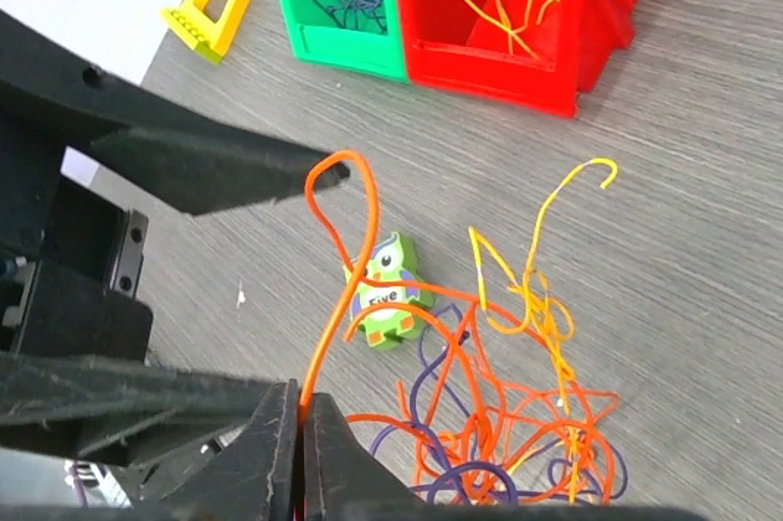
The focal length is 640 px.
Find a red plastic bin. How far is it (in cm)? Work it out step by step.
Location: (459, 59)
Edge pixels: (404, 44), (628, 44)
Size in the image = 628 - 404 = 224 px
True size: about 13.0 cm
Distance from the camera = focal length * true size / size in the image = 640 * 13.0 / 224 = 37.1 cm
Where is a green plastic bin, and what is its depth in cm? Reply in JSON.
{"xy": [343, 19], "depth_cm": 48.5}
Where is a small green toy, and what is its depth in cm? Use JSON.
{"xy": [390, 325], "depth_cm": 41.0}
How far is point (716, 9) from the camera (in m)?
0.335
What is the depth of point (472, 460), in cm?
36.6
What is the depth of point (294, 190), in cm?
21.0
